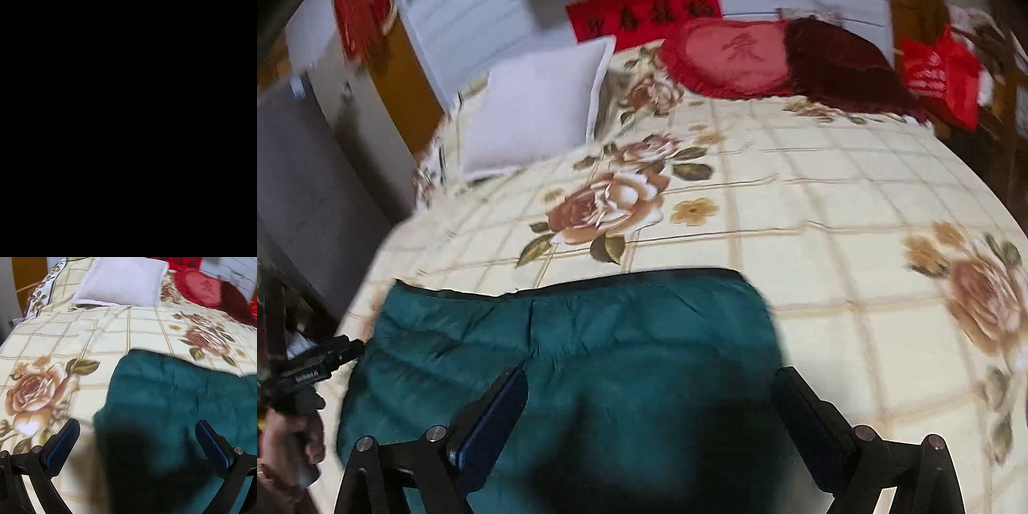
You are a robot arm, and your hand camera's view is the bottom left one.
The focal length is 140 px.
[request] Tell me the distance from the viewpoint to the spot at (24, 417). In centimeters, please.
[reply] 20.2 cm or so.
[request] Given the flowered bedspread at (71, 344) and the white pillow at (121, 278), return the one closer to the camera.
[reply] The flowered bedspread is closer.
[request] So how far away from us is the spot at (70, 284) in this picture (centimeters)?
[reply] It's roughly 52.5 cm from the lens.
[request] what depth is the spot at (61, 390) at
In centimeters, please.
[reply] About 24.3 cm from the camera.
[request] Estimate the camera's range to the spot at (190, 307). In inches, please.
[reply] Roughly 25.7 in.
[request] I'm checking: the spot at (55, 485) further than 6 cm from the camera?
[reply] Yes.
